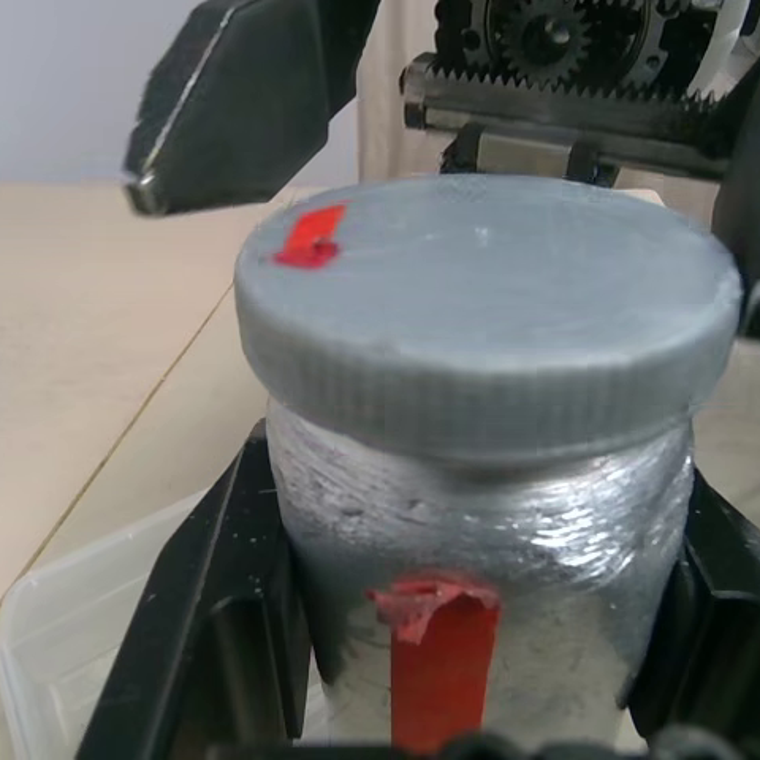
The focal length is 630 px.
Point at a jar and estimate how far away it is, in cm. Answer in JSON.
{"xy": [505, 499], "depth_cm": 5.3}
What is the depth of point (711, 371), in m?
0.054
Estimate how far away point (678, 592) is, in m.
0.063
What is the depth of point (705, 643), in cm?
6.2
